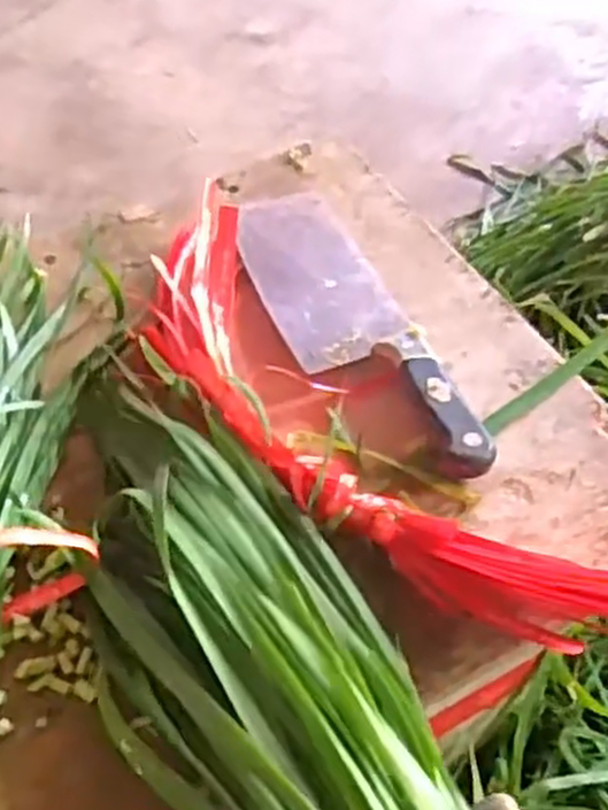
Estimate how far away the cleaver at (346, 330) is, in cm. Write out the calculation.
Opposite edges: (253, 200), (460, 478)
Actual size ≈ 21.8 cm
Size in pixels = √((460 - 253)² + (478 - 200)²) = 347 px
Focal length ≈ 890 px
Depth = focal length × actual size / size in pixels = 890 × 21.8 / 347 = 55.9 cm
